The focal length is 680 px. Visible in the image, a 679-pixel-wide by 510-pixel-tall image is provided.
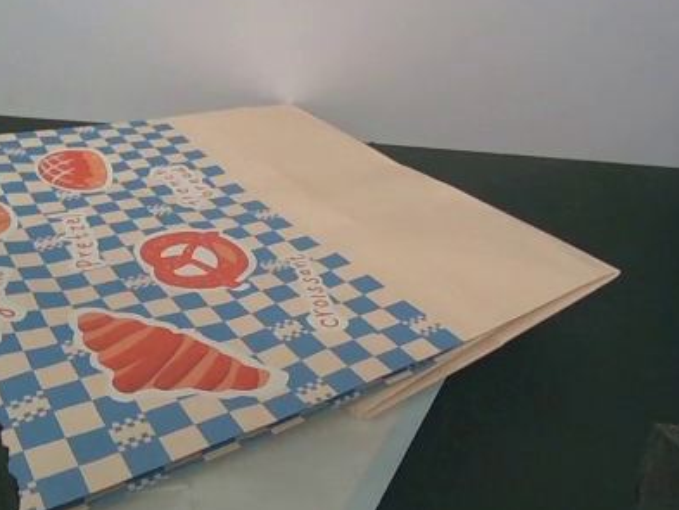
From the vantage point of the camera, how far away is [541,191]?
1.518 feet

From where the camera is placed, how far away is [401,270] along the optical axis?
300 mm

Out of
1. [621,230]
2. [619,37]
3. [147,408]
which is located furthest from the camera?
[619,37]

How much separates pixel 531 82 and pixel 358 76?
0.404ft

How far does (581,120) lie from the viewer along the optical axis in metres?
0.50

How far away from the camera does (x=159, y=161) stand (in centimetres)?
38.4

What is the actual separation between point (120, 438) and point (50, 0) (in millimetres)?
372

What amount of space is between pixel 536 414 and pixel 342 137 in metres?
0.23

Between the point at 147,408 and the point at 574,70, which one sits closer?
the point at 147,408

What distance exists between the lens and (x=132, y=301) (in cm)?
25.9

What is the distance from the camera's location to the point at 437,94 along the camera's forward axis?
0.49 m

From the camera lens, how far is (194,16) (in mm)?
460

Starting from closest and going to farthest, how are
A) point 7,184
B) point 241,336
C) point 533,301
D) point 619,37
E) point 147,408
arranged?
point 147,408 → point 241,336 → point 533,301 → point 7,184 → point 619,37

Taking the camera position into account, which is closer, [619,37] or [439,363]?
[439,363]

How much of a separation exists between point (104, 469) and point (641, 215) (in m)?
0.37

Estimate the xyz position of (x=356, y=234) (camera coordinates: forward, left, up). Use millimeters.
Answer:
(329, -8, 10)

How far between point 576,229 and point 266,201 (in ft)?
0.64

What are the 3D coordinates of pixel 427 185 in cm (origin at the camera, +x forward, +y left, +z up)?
(38.6, -5.0, 3.9)

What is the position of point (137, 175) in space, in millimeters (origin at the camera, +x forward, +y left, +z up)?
(365, 111, 44)

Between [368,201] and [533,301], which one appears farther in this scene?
[368,201]

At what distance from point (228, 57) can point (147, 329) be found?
28.8 cm

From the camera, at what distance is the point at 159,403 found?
21.0cm

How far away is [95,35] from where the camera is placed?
0.47 m
